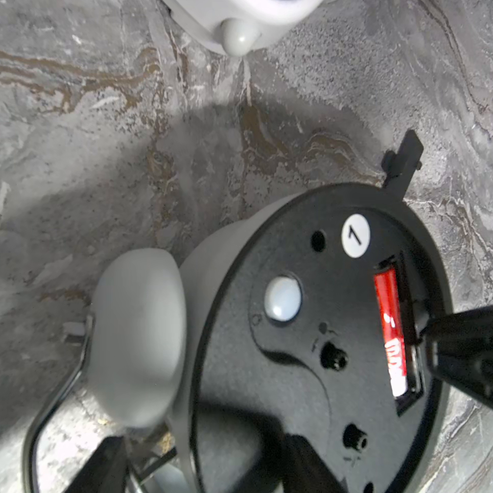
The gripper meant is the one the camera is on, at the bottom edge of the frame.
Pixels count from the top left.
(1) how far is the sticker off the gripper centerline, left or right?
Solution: Right by 47 millimeters
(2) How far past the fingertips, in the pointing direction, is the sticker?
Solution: 38 millimeters
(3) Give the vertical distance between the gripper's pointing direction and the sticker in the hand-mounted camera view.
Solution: Up by 51 millimeters
